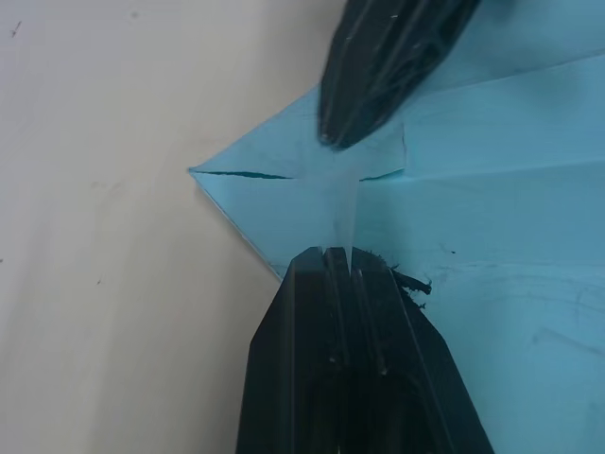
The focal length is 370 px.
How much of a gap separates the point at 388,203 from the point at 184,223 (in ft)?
0.200

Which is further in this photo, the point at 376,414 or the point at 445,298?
the point at 445,298

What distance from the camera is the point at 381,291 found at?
70 millimetres

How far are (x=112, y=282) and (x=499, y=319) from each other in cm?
10.8

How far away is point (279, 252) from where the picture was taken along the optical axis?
103mm

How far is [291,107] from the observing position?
0.109 metres

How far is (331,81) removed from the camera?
0.092 meters

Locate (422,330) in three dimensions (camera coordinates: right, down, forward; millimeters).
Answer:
(21, 19, 66)

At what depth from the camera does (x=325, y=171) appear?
0.103m

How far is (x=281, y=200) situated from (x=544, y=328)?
7.2 cm

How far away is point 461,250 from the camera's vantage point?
0.094 metres

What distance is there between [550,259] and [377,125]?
5.2 centimetres

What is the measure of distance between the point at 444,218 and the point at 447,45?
0.042 meters

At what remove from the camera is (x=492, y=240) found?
9.2 cm

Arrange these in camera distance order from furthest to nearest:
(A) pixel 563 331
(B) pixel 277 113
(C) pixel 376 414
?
1. (B) pixel 277 113
2. (A) pixel 563 331
3. (C) pixel 376 414

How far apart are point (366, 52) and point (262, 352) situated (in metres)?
0.068

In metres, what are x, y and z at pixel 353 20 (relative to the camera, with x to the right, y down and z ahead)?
(0.012, -0.048, 0.086)

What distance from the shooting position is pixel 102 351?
105 mm

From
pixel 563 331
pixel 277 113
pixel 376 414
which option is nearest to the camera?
pixel 376 414

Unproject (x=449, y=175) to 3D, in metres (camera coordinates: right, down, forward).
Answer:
(0.038, -0.013, 0.097)

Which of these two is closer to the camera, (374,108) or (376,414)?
(376,414)

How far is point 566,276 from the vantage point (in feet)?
0.279
